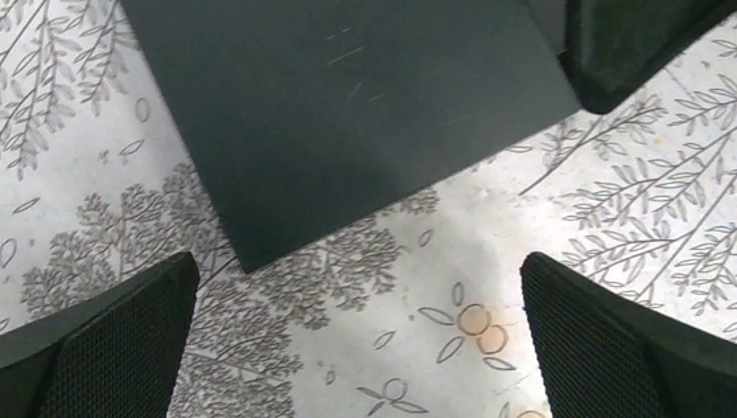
<question>Need to know the nearer one: the spot at [402, 409] or the spot at [604, 291].</question>
<answer>spot at [604, 291]</answer>
<question>Length of the straight line joining the spot at [120, 195] and the spot at [402, 409]? Use cm. Digits only.</question>
<answer>11</answer>
<question>distance camera the spot at [247, 304]
Use cm. Digits only.</question>
<answer>17</answer>
<question>In three-dimensional space, how far apart are the spot at [521, 192] and the spot at [604, 291]? Use cm. Digits only.</question>
<answer>6</answer>
<question>Do you think the spot at [120, 195] or the spot at [348, 118] is closer to the camera?</question>
<answer>spot at [348, 118]</answer>
<question>Checking: how far is the spot at [521, 192] from my camera right now? Use cm. Digits only.</question>
<answer>17</answer>
<question>depth from camera for the spot at [717, 48]
Use cm. Digits only.</question>
<answer>18</answer>
